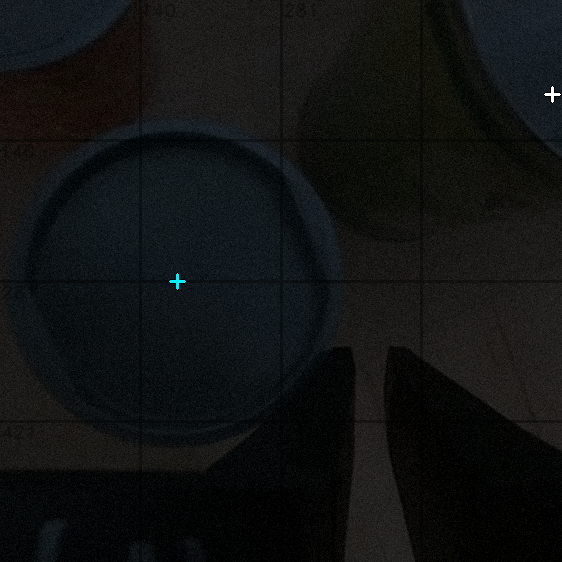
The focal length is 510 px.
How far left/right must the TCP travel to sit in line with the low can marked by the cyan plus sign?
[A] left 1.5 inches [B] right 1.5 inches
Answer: A
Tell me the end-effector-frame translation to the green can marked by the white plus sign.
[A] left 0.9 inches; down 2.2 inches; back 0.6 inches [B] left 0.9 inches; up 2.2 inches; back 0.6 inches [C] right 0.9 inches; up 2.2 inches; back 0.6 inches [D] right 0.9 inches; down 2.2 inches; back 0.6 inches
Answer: C
